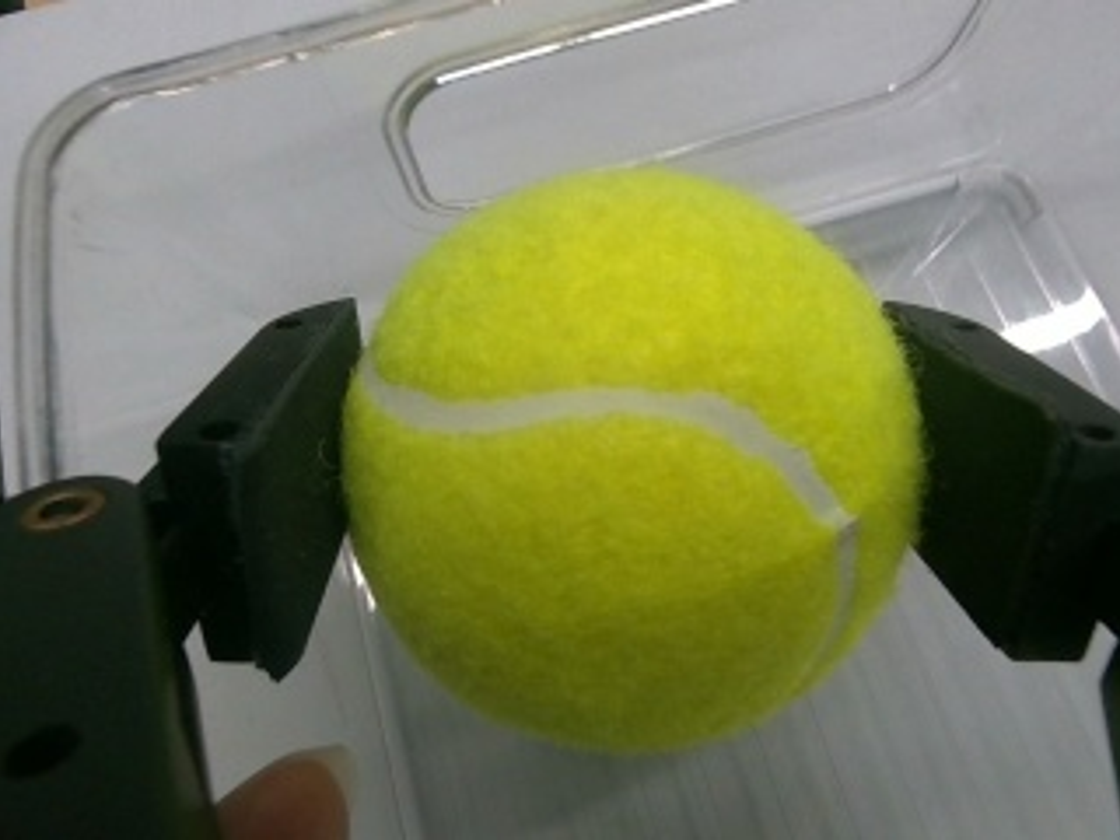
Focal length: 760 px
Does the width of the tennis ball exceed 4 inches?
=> No
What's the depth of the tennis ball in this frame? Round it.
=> 3 inches
